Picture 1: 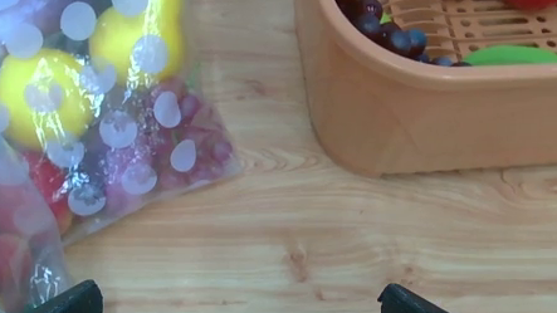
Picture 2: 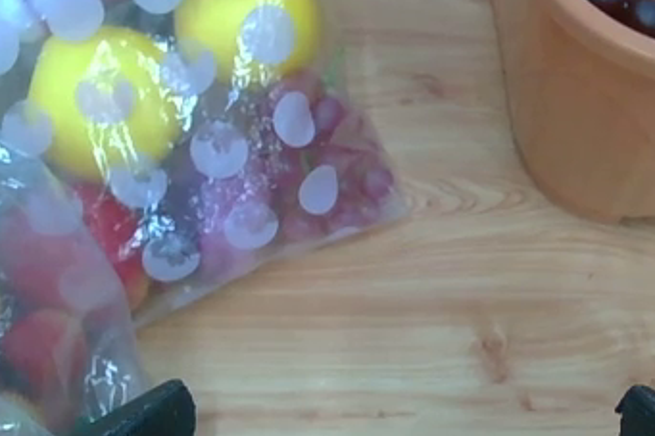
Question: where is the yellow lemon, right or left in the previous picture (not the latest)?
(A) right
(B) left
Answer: (B) left

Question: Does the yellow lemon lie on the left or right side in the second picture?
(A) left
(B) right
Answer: (A) left

